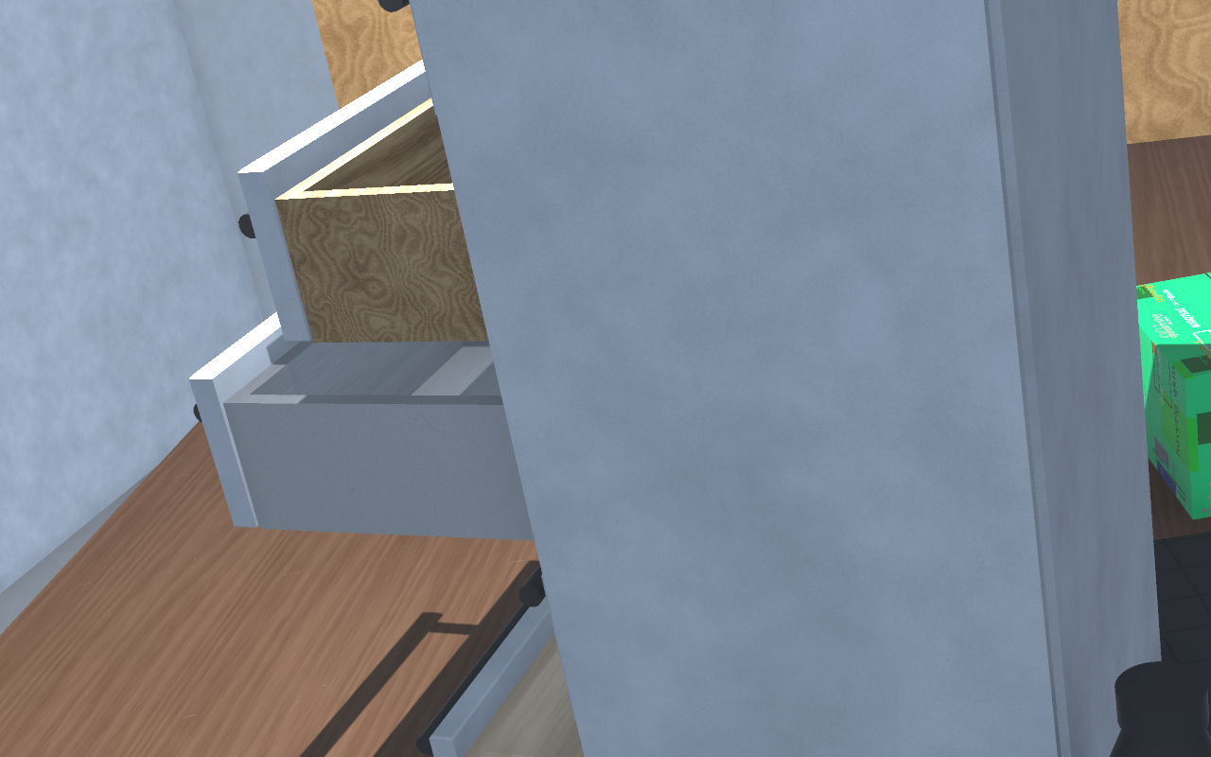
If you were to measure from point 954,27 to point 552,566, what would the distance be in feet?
0.86

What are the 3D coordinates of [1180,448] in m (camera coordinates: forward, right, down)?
(0.969, 0.322, 0.039)

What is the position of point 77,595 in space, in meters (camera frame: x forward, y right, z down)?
(1.140, -0.349, 0.143)

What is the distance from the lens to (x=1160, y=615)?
88.9 cm

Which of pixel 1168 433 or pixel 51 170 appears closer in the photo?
pixel 1168 433

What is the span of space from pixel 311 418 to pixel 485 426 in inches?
3.17

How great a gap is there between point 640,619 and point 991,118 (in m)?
0.24

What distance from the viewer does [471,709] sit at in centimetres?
77.2

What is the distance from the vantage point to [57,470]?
3454 millimetres

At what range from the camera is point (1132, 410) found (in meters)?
0.76

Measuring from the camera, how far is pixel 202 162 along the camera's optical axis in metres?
3.88

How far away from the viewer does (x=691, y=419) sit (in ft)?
2.01

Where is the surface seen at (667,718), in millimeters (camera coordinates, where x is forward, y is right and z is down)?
(677, 24, 133)

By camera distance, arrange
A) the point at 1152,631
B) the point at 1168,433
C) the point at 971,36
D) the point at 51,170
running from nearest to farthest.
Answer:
the point at 971,36, the point at 1152,631, the point at 1168,433, the point at 51,170

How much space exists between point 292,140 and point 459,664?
1.263 ft

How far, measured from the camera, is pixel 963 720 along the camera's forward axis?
62.3 centimetres

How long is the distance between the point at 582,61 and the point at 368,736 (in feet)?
1.57

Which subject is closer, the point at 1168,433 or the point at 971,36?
the point at 971,36

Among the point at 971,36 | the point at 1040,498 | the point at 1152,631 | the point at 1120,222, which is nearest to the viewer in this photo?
the point at 971,36

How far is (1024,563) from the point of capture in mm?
585

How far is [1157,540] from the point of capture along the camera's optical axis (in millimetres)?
954

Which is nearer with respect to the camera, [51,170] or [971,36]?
[971,36]

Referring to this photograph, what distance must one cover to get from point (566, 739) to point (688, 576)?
226mm
